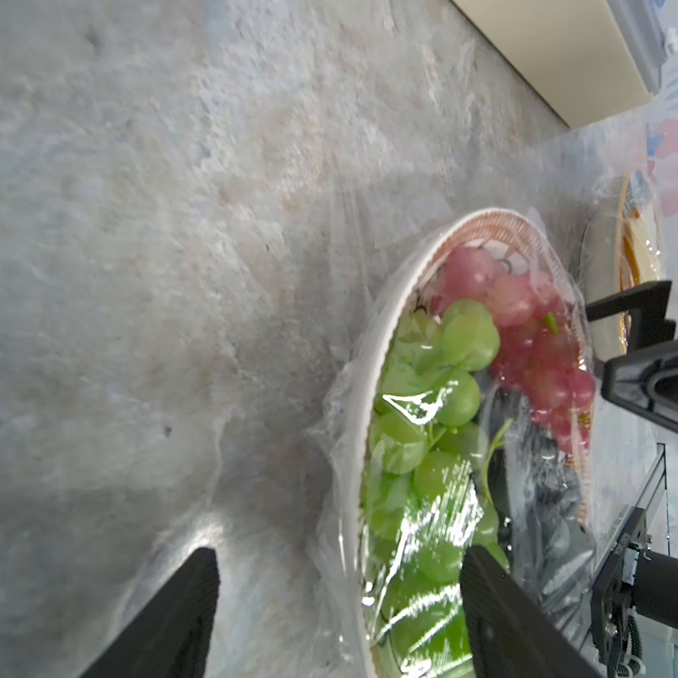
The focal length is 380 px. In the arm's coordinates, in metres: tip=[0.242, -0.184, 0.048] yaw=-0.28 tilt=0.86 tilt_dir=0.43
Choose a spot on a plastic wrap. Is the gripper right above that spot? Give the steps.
Plastic wrap: at (430, 510)
Where the gripper would land: (342, 559)
Error right in the picture ~ 0.038 m
Error up in the picture ~ 0.002 m
Picture right, in the arm's axes = (cos(yaw), sin(yaw)) = (cos(-0.28), sin(-0.28)) = (0.961, -0.276)
Picture up, in the arm's axes = (-sin(yaw), cos(yaw)) = (0.276, 0.961)
Move = error right * picture right + error up * picture up = 0.038 * (0.961, -0.276) + 0.002 * (0.276, 0.961) = (0.037, -0.009) m
Goal = tip + move = (0.242, -0.184) + (0.037, -0.009) = (0.279, -0.193) m
Length of the move = sqrt(0.037**2 + (-0.009)**2) = 0.038 m
Lined up (within 0.02 m)? 0.038 >= 0.02, so no
